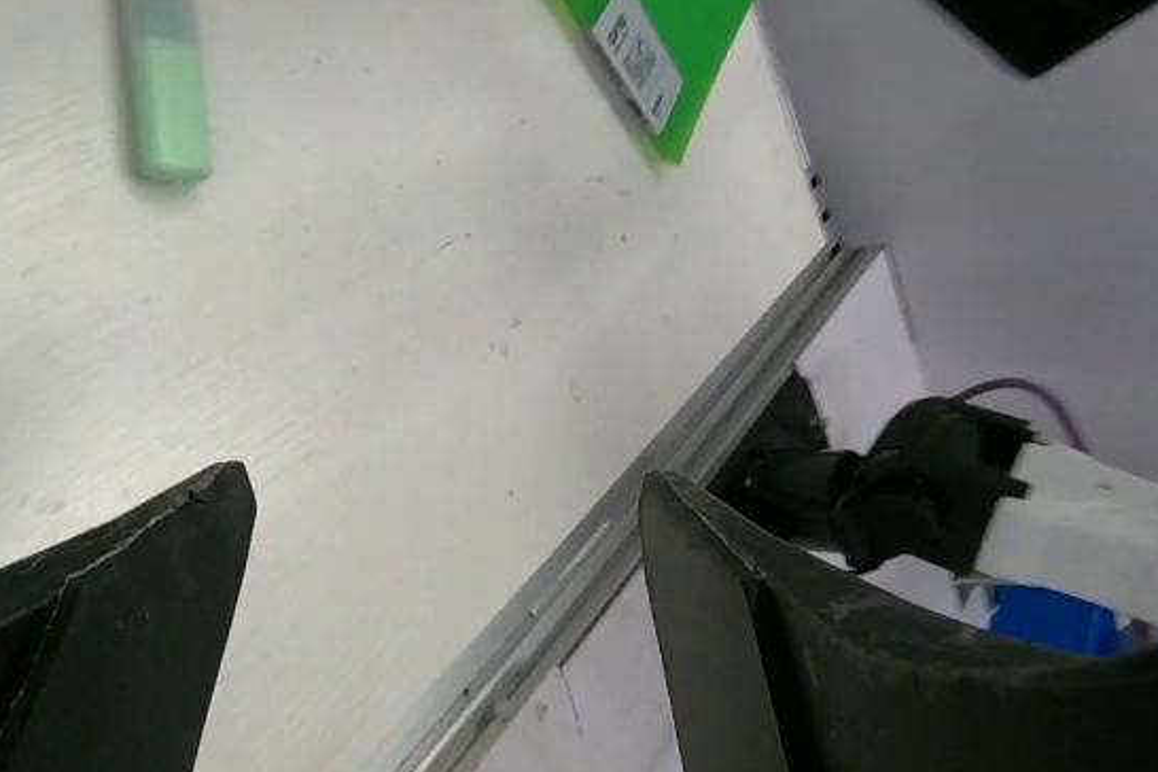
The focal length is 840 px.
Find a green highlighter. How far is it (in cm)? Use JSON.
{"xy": [164, 68], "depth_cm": 27.3}
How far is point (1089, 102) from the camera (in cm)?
54.9
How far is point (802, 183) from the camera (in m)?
0.610
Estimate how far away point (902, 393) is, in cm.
70.3
